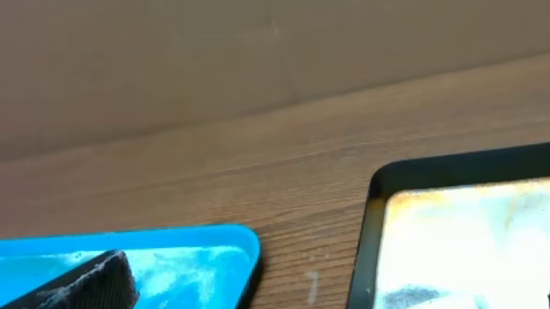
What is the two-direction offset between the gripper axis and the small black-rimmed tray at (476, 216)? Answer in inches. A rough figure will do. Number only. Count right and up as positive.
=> 4, -6
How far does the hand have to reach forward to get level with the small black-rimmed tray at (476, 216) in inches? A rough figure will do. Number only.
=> 8
